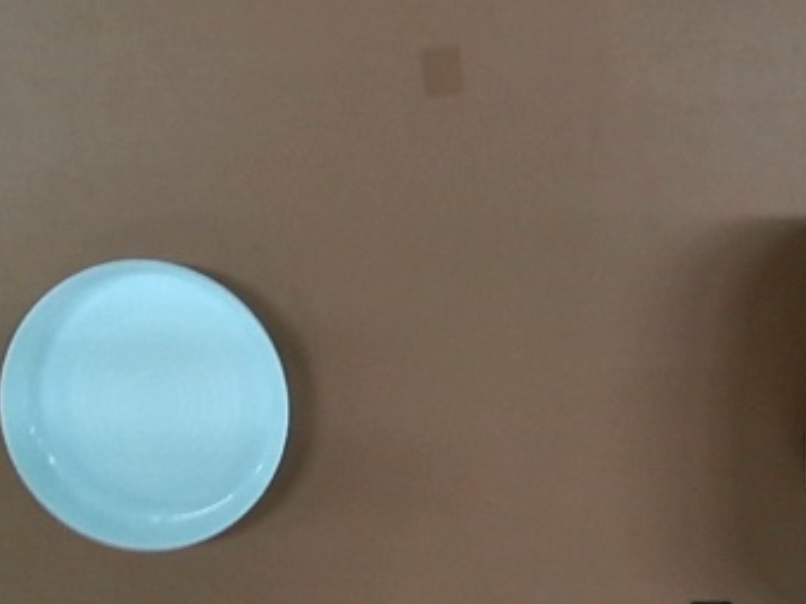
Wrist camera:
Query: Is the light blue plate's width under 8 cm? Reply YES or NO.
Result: NO
